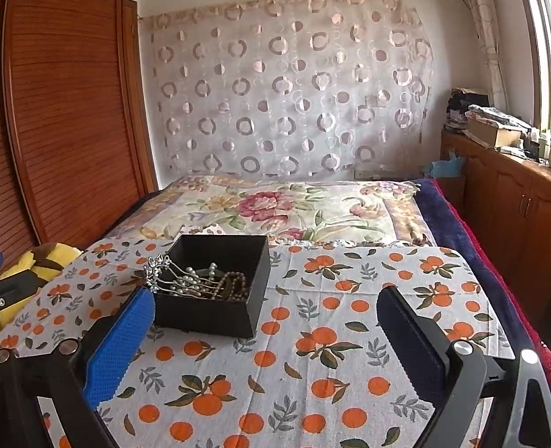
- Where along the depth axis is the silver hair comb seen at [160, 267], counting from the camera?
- 12.3 in.
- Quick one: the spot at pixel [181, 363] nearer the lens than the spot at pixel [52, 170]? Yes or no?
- Yes.
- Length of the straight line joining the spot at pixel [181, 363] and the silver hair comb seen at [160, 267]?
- 4.7 in.
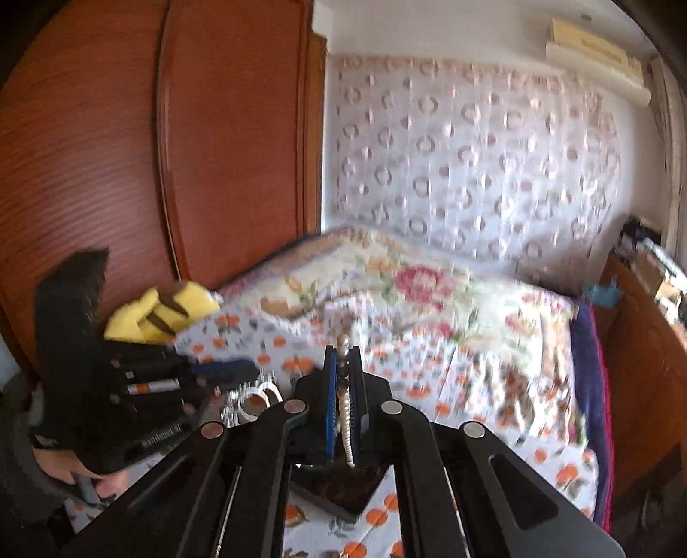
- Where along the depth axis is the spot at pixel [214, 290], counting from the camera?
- 39.4 in.
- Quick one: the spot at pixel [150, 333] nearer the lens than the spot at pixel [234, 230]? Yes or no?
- Yes.
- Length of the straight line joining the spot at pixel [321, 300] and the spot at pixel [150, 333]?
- 23.1 in.
